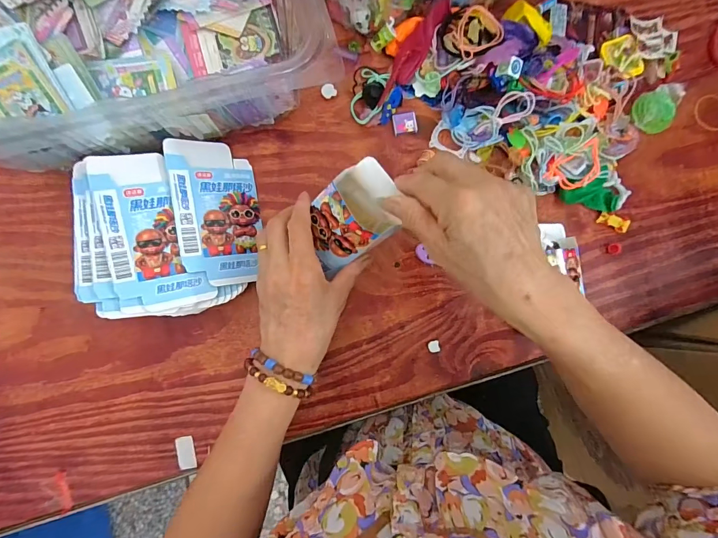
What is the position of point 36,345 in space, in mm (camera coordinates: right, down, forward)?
(-327, 78, 373)

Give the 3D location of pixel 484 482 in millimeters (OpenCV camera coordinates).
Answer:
(91, 155, 267)

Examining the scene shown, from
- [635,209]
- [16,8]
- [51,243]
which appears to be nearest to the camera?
[16,8]

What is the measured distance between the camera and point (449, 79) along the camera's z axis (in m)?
0.409

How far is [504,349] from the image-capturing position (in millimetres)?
405

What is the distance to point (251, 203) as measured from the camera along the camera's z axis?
0.394 metres

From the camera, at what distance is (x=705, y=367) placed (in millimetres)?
357

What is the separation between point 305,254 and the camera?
0.302 m

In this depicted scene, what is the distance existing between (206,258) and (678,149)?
0.551 meters

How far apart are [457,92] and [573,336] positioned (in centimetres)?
28.6

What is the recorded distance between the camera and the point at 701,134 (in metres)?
0.440

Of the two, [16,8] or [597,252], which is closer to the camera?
[16,8]

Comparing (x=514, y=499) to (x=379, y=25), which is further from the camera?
(x=379, y=25)

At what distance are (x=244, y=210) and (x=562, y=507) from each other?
36.4 cm

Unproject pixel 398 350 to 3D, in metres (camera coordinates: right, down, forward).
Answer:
(0.043, 0.088, 0.399)

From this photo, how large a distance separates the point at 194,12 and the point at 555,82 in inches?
14.72

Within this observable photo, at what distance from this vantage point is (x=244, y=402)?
309 mm

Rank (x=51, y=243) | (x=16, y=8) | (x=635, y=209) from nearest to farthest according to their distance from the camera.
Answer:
(x=16, y=8) → (x=51, y=243) → (x=635, y=209)

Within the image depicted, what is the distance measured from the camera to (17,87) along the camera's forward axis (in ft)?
1.054

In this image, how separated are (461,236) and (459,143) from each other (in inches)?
8.22

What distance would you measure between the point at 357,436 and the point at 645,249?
0.395 m

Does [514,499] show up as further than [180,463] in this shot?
No

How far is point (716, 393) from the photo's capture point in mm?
351
